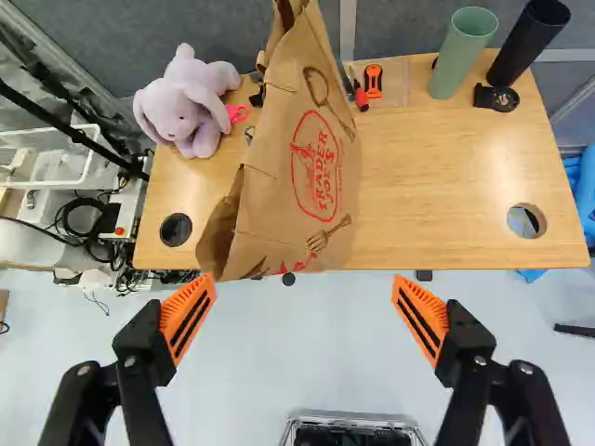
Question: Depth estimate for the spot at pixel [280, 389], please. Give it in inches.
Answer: 42.8 in

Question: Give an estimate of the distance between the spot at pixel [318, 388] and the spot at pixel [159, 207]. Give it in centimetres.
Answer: 105.3 cm

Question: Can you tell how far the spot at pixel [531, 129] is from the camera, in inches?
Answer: 20.7 in

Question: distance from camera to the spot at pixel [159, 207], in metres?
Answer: 0.614 m

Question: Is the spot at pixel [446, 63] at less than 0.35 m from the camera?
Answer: no

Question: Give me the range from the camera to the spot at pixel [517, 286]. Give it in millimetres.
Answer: 1068 mm

